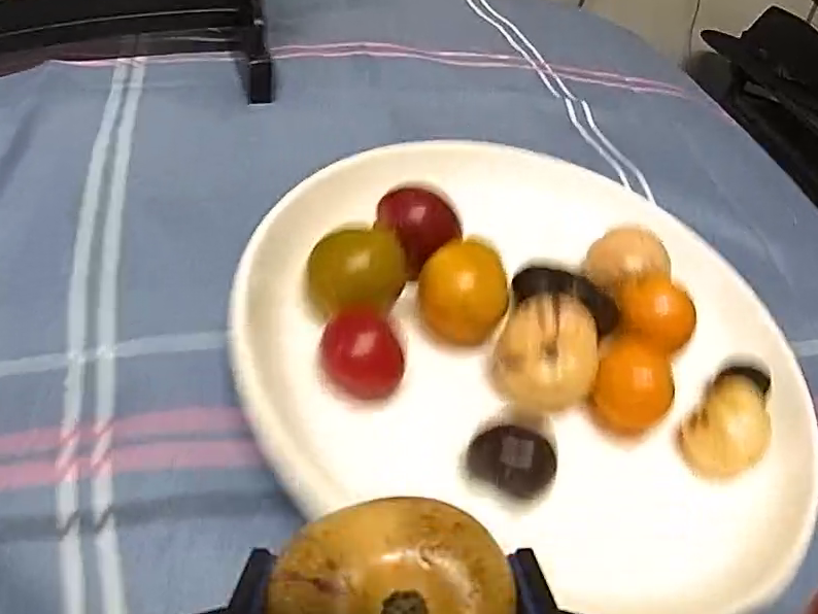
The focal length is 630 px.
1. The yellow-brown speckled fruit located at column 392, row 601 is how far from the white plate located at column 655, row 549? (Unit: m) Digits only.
0.161
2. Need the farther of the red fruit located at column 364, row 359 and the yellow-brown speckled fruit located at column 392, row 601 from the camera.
red fruit
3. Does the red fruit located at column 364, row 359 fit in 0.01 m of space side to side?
No
